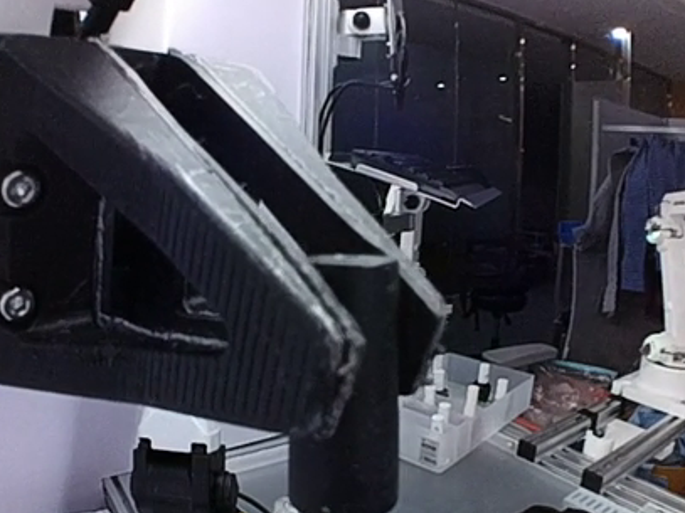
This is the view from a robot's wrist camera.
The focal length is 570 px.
Has the point at (x=132, y=342) got more than 10 cm of space between it and the camera?
=> No
What depth does the camera see the point at (x=441, y=148) at?
=> 401.9 cm
Which is nearer in depth, the point at (x=177, y=206) or the point at (x=47, y=426)?
=> The point at (x=177, y=206)
What distance is the point at (x=7, y=125) from the camera at?
=> 8.0 cm
Of the point at (x=36, y=96) and the point at (x=680, y=367), is the latter farther from the camera?
=> Yes
